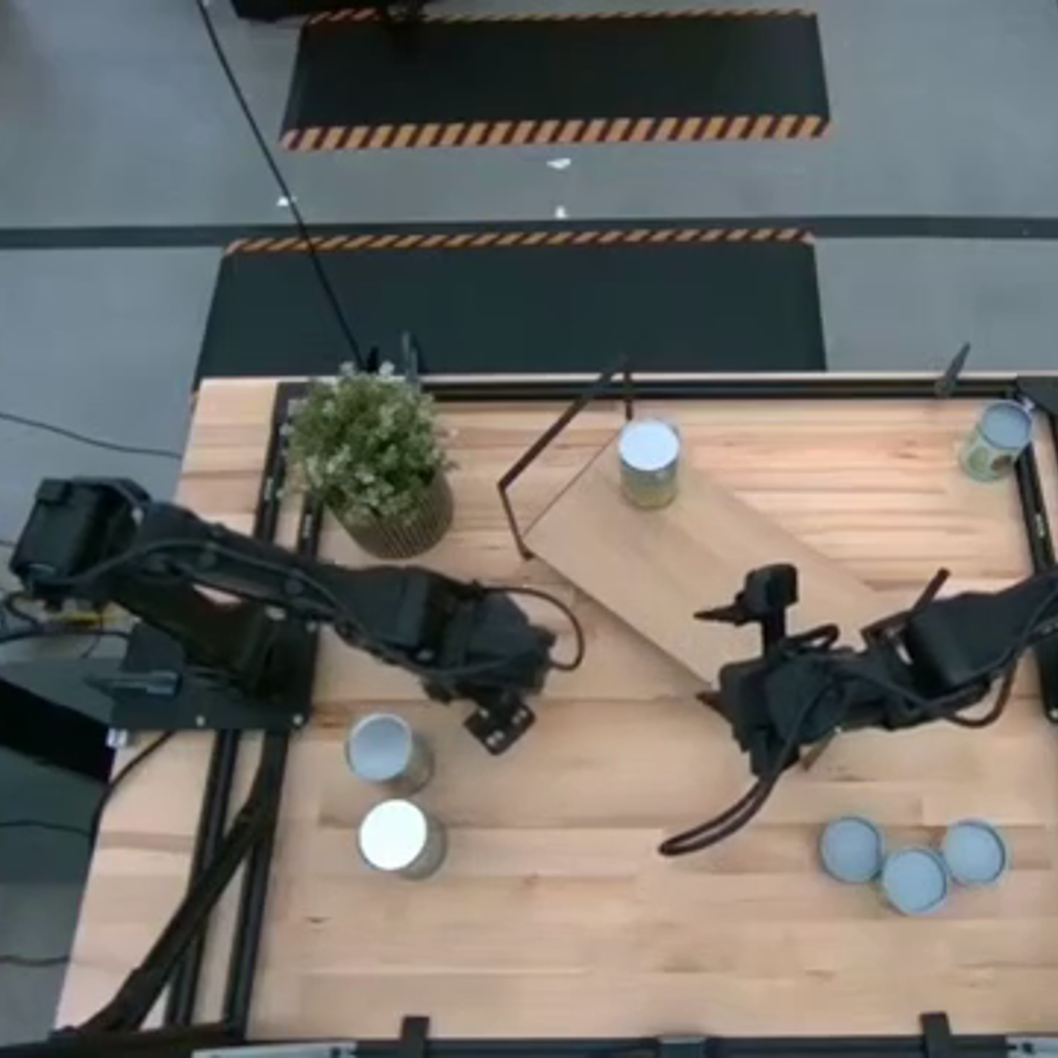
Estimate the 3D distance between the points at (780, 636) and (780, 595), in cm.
3.9
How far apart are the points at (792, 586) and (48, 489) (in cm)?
57.6
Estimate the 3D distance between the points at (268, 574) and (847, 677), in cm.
42.8
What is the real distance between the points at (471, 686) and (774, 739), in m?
0.306
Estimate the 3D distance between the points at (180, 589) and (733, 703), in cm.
48.4
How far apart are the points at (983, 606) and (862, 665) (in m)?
0.101
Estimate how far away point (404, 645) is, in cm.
72.7
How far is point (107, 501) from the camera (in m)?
0.694
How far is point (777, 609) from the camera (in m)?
0.783
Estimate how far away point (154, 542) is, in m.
0.655
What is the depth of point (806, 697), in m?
0.673
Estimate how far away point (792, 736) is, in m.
0.814
